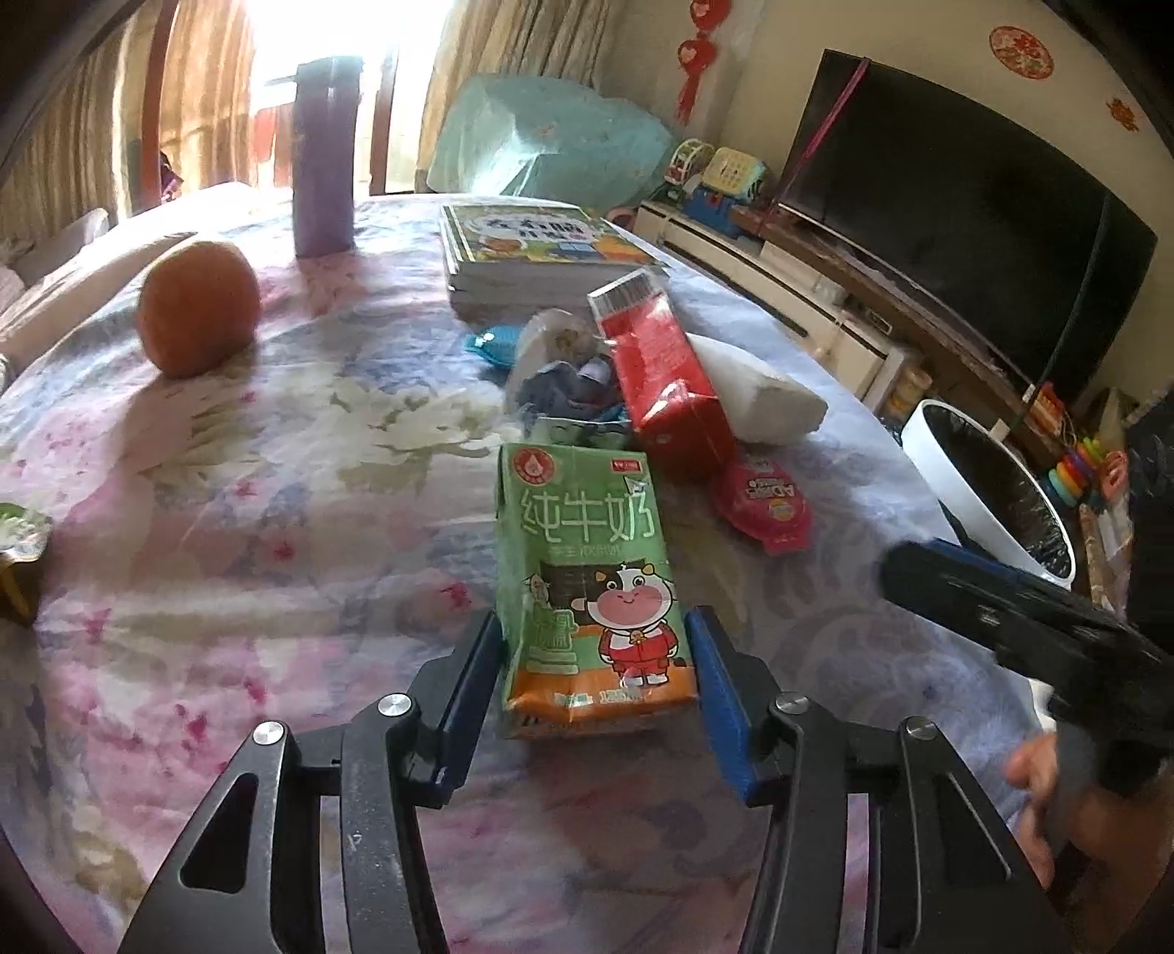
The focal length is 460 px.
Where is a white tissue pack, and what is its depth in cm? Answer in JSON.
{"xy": [756, 390], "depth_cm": 18.3}
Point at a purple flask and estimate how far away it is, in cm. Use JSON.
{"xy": [323, 162], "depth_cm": 25.5}
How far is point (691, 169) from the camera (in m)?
1.399
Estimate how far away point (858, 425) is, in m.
0.259
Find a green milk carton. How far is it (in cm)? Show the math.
Pixel: (588, 588)
Edges: (496, 593), (672, 574)
Apparent size = √((672 − 496)² + (593 − 574)²) = 177 px
Actual size ≈ 4.7 cm
Depth = focal length × actual size / apparent size = 460 × 4.7 / 177 = 12.2 cm
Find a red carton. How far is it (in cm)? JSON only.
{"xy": [668, 390], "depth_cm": 16.7}
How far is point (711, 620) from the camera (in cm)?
10.6
